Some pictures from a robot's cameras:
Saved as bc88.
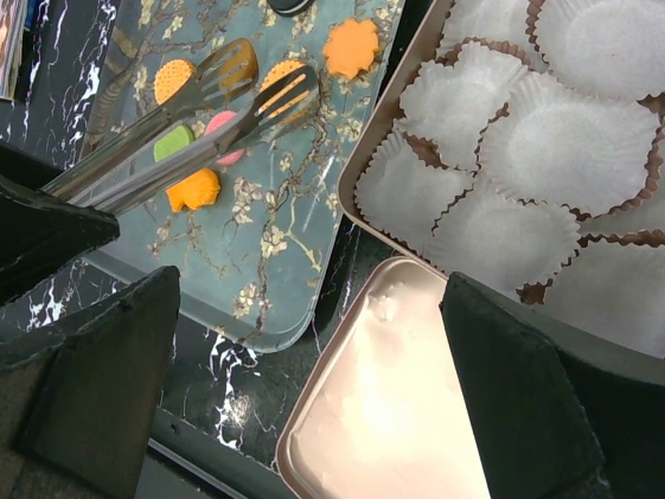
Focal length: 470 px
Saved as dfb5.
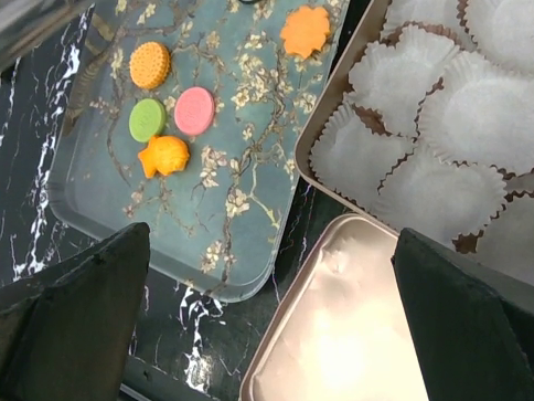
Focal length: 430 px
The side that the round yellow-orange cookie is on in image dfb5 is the left.
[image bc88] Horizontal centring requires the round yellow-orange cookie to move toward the right.
